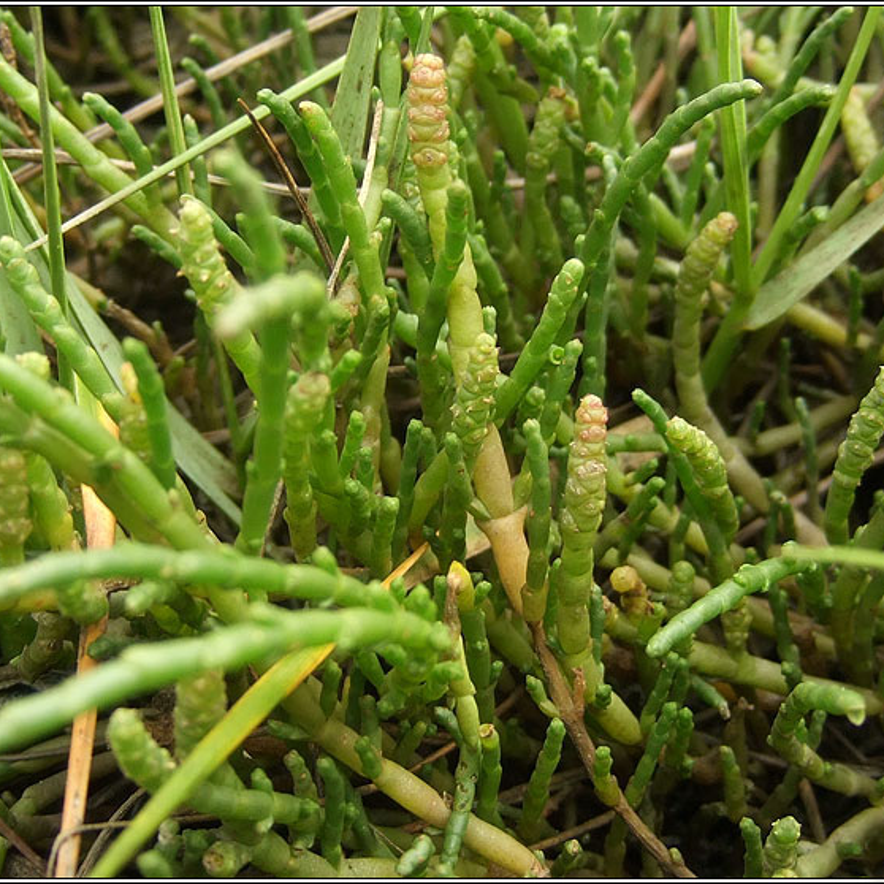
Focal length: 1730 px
What depth does the camera see the green succulent segment at (580, 526) at?
Options: 38.1cm | 20.3cm | 10.9cm
Answer: 20.3cm
Guess how far the green grass blade at (734, 149) is from the lens.
Options: 24.9cm | 13.5cm | 7.3cm | 3.9cm
Answer: 24.9cm
Give me the range from the camera to point (648, 100).
Options: 64.5cm | 30.8cm
Answer: 30.8cm
